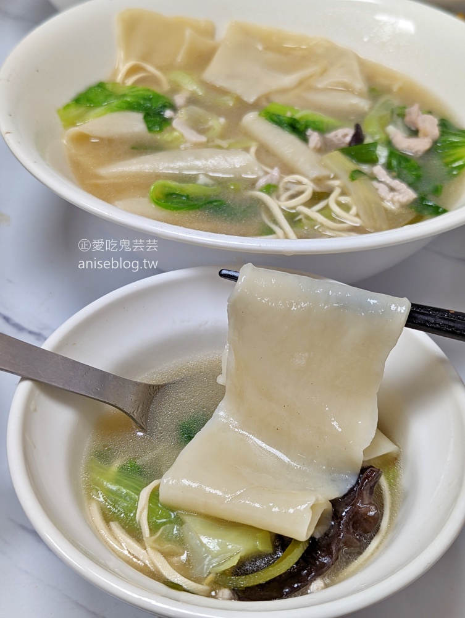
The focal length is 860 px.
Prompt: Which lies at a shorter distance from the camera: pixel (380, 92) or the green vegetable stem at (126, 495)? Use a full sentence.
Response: Between pixel (380, 92) and the green vegetable stem at (126, 495), the lens is nearest to the green vegetable stem at (126, 495).

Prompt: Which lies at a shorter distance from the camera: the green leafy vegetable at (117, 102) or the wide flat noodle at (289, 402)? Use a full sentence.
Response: Between the green leafy vegetable at (117, 102) and the wide flat noodle at (289, 402), the lens is nearest to the wide flat noodle.

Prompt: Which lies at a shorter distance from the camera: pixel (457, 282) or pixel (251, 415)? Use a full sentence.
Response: Between pixel (457, 282) and pixel (251, 415), the lens is nearest to pixel (251, 415).

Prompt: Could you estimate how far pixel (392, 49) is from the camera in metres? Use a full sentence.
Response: Relative to the camera, pixel (392, 49) sits at a depth of 0.438 m.

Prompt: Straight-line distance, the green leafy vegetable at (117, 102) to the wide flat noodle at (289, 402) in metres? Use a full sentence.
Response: The green leafy vegetable at (117, 102) and the wide flat noodle at (289, 402) sit about 0.192 m from each other.

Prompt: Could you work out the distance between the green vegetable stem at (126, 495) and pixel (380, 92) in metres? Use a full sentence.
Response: The actual distance between the green vegetable stem at (126, 495) and pixel (380, 92) is close to 0.253 m.

